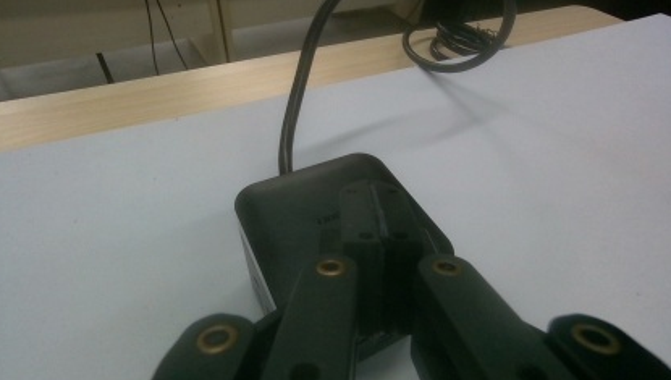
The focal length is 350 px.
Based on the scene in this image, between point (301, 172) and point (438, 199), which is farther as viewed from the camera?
point (438, 199)

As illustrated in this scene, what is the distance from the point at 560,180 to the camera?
22.4 centimetres

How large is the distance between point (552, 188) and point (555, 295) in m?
0.078

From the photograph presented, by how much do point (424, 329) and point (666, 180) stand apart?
258mm

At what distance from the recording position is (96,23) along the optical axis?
107.1cm

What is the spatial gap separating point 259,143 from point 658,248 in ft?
0.779

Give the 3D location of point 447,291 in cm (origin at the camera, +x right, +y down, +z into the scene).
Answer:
(2.1, 1.9, 6.5)

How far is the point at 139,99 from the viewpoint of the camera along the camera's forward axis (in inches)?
11.41

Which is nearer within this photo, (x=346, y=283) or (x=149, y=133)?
(x=346, y=283)

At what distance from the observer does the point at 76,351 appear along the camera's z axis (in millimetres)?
136

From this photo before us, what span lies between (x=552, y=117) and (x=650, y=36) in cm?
25.8

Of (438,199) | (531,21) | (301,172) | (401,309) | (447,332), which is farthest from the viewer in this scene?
(531,21)

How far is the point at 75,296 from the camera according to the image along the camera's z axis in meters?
0.152

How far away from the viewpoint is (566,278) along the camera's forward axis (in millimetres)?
174

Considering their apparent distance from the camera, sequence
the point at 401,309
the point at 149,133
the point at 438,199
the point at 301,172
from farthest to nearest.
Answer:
the point at 149,133
the point at 438,199
the point at 301,172
the point at 401,309

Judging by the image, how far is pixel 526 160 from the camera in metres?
0.234

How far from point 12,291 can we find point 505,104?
32.7cm

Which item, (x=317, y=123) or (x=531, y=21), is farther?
(x=531, y=21)

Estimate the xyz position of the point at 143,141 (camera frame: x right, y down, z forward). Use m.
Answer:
(-0.123, -0.031, 0.222)

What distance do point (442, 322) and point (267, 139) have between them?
0.187 m

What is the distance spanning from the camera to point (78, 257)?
16.4cm

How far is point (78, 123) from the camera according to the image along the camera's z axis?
26.4 cm

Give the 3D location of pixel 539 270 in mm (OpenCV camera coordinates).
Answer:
(103, 41, 177)
